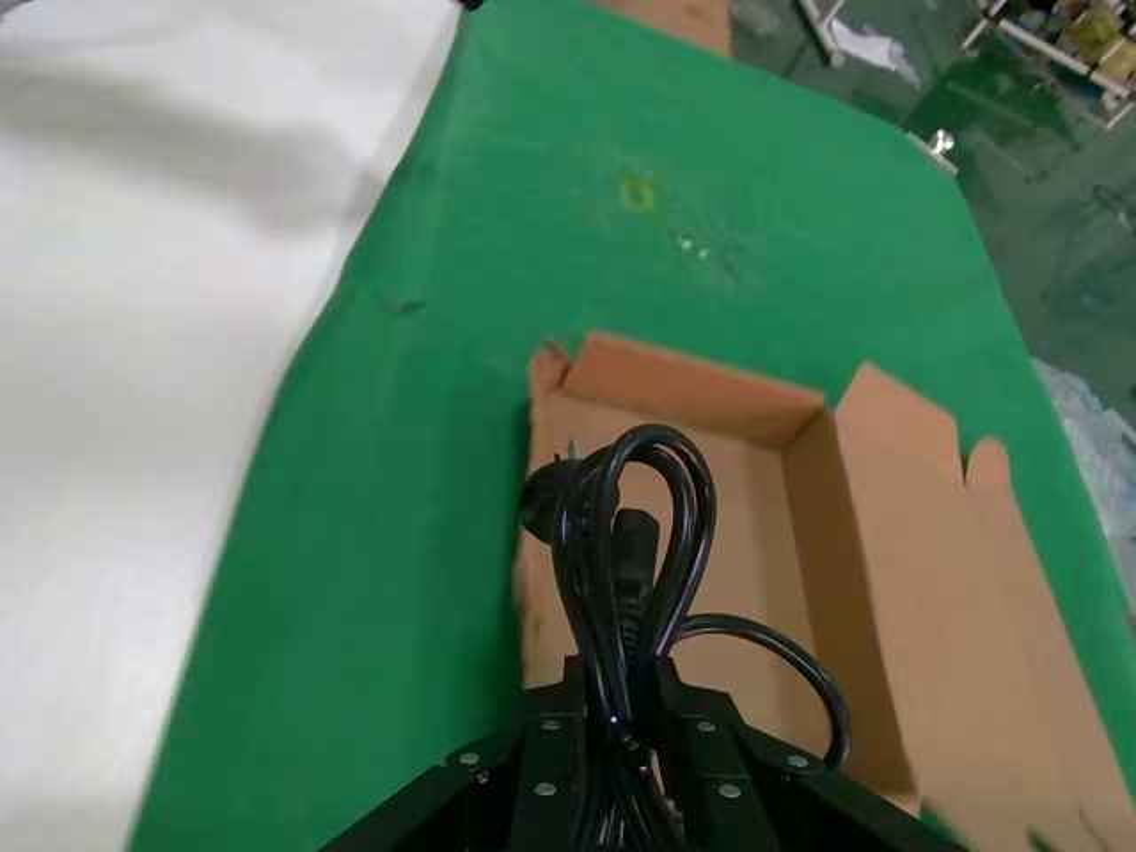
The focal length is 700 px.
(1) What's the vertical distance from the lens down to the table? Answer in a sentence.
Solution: It's 35.5 cm up.
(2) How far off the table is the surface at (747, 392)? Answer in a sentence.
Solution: Its height is 4.5 cm.
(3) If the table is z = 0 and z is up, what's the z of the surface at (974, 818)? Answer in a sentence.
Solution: Its height is 4.6 cm.
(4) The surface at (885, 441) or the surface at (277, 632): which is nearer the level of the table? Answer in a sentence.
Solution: It's the surface at (277, 632).
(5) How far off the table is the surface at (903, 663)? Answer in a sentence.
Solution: Its height is 4.6 cm.
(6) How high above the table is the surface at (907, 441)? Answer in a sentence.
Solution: It's 3.1 cm up.
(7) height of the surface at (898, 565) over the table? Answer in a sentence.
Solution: It's 4.1 cm up.
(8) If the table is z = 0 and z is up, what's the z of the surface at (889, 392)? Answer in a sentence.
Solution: It's 4.7 cm up.
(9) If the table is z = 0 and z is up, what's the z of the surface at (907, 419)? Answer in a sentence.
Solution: It's 3.6 cm up.
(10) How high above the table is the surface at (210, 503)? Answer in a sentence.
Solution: It's 0.0 cm up.
